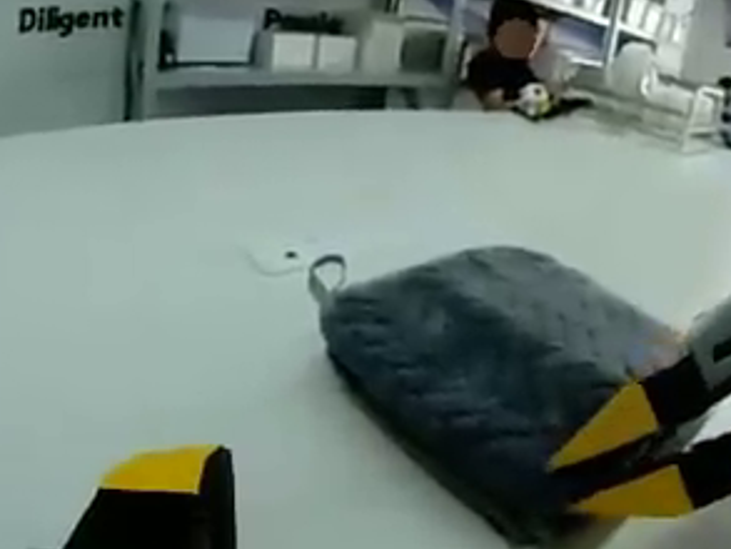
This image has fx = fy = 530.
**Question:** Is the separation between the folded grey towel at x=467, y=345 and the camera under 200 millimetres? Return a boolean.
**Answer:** false

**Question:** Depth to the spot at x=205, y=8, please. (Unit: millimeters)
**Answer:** 2308 millimetres

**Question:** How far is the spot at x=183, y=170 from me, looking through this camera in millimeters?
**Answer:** 619 millimetres

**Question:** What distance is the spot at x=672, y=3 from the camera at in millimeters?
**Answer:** 4100 millimetres

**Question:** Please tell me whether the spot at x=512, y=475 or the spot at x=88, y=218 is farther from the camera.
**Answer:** the spot at x=88, y=218

